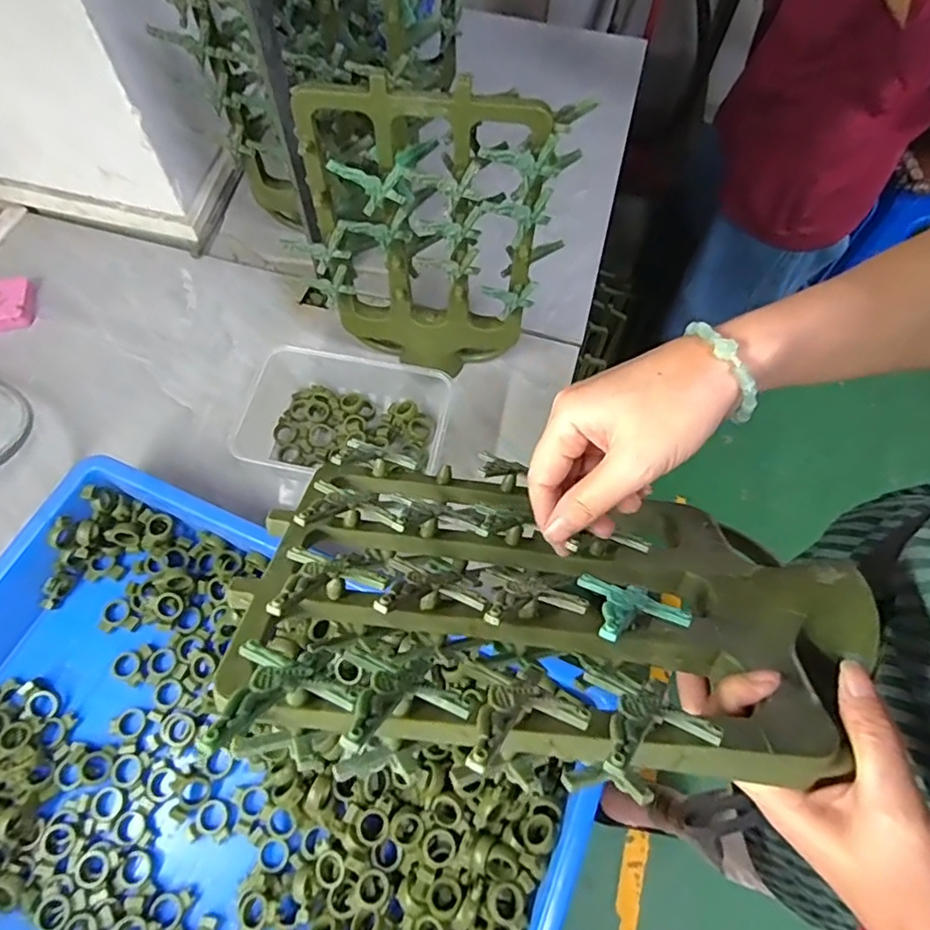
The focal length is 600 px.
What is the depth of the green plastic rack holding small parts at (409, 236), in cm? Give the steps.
Edge pixels: (457, 77), (457, 375)
Physical size ≈ 30.0 cm
Apparent size = 375 - 77 = 298 px
Depth = focal length × physical size / apparent size = 600 × 30.0 / 298 = 60.4 cm
